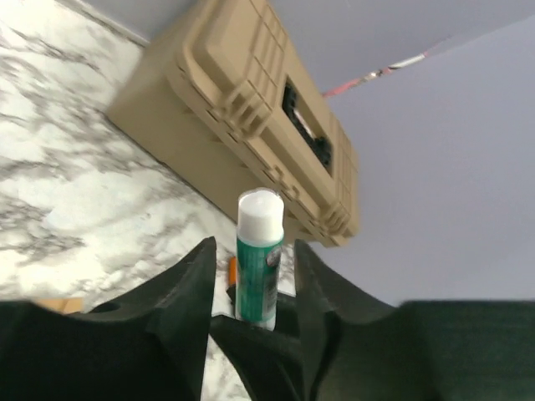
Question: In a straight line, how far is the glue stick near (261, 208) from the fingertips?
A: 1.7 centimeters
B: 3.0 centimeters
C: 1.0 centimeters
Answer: B

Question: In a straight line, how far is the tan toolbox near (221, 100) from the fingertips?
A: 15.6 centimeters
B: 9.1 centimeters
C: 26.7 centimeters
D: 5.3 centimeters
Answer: C

